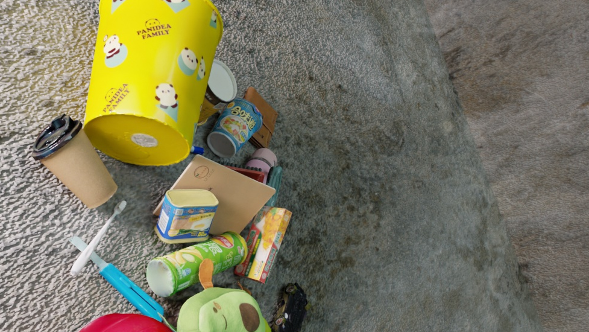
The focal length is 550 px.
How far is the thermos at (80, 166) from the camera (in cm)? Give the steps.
Edge pixels: (45, 128), (115, 192)
True size across the view ≈ 15.3 cm
Apparent size = sqrt((115 - 45)^2 + (192 - 128)^2) = 95 px
Depth = focal length * true size / apparent size = 550 * 15.3 / 95 = 88.6 cm
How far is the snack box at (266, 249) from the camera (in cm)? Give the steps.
Edge pixels: (275, 207), (249, 278)
True size across the view ≈ 15.7 cm
Apparent size = sqrt((275 - 249)^2 + (278 - 207)^2) = 76 px
Depth = focal length * true size / apparent size = 550 * 15.7 / 76 = 113.6 cm
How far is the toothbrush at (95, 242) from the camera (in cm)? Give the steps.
Edge pixels: (124, 200), (71, 275)
True size across the view ≈ 15.0 cm
Apparent size = sqrt((124 - 71)^2 + (275 - 200)^2) = 92 px
Depth = focal length * true size / apparent size = 550 * 15.0 / 92 = 89.7 cm
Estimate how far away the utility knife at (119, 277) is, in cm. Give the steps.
Edge pixels: (69, 239), (163, 319)
True size across the view ≈ 20.5 cm
Apparent size = sqrt((163 - 69)^2 + (319 - 239)^2) = 123 px
Depth = focal length * true size / apparent size = 550 * 20.5 / 123 = 91.7 cm
